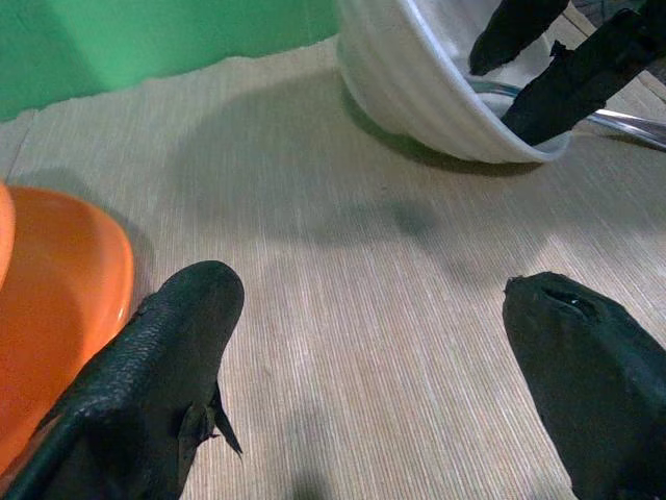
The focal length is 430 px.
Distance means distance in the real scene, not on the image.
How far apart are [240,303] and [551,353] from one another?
69 mm

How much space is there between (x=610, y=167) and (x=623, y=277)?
0.210 ft

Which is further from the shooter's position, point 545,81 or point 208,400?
point 545,81

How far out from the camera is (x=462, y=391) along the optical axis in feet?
0.51

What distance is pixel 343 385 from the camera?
0.537 feet

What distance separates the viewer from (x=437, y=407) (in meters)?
0.15

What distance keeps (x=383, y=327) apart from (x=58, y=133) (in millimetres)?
265

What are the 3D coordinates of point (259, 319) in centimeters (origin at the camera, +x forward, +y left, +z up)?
(18.6, 3.4, -3.0)

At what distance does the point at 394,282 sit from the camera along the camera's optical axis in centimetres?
18.7

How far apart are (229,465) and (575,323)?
13.1 cm

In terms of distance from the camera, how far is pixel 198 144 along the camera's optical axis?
10.27 inches

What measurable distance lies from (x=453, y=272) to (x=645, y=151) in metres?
0.12

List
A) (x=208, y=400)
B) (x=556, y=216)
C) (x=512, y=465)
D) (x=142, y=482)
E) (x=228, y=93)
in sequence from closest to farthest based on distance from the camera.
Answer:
1. (x=142, y=482)
2. (x=208, y=400)
3. (x=512, y=465)
4. (x=556, y=216)
5. (x=228, y=93)

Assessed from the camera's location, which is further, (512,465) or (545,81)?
(545,81)

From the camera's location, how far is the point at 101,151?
272 mm

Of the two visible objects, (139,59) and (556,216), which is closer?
(556,216)

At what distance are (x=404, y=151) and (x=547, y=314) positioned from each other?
0.17 metres

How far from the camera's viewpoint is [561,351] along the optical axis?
77 mm

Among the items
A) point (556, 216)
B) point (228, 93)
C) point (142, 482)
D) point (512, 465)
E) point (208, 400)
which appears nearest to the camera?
point (142, 482)

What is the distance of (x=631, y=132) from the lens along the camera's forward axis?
0.22m

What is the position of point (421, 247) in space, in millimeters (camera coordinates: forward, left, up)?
(195, -39, 1)

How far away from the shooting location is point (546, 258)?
0.600 ft

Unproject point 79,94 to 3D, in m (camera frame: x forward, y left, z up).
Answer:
(0.311, 0.189, 0.115)
